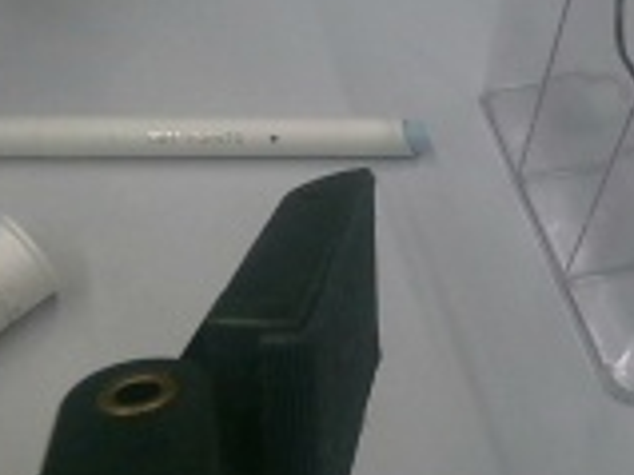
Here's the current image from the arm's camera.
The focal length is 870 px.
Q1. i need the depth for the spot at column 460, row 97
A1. approximately 30.6 centimeters

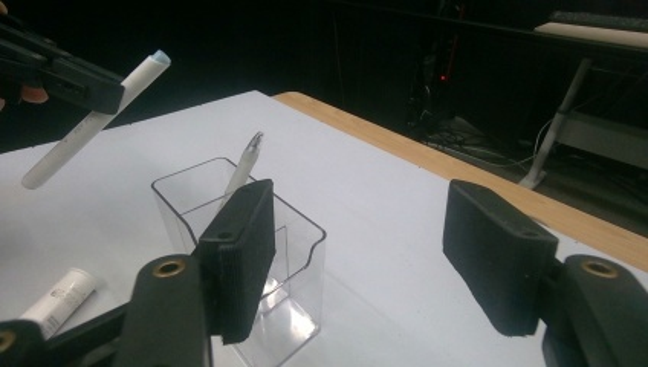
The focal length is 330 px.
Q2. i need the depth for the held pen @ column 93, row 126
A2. approximately 23.8 centimeters

